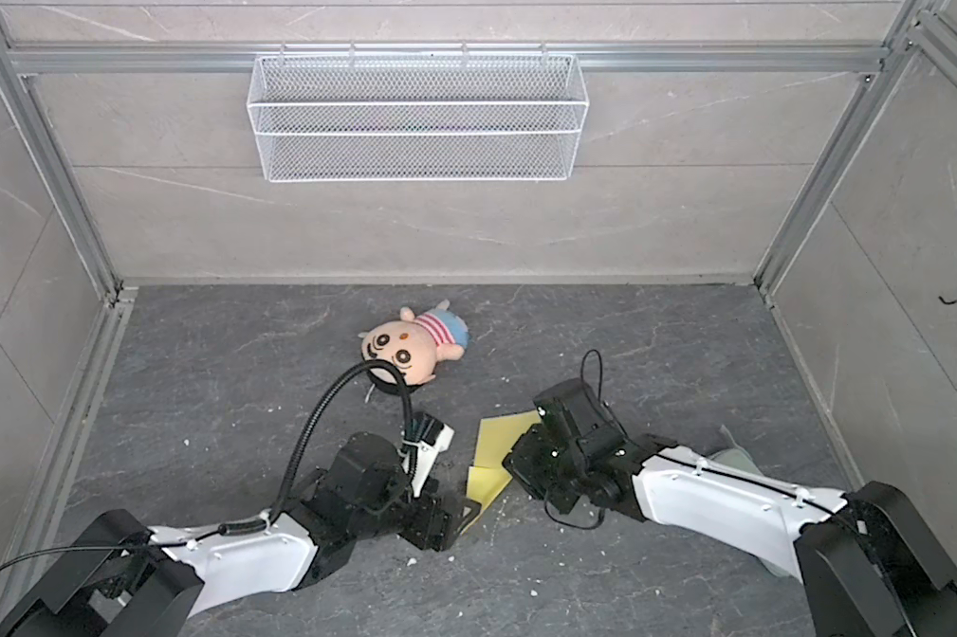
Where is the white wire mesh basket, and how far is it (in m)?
(482, 128), 0.959 m
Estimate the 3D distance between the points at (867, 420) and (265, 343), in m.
0.92
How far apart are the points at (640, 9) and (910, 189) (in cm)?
45.3
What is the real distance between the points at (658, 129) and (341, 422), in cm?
65.5
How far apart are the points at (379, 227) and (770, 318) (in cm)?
72.5
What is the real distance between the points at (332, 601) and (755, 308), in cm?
87.6
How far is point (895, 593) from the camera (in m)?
0.49
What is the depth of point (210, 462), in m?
1.00
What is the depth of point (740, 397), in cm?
108.5
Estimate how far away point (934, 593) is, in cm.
47.9
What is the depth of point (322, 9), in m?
0.90
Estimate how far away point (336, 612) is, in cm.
86.2
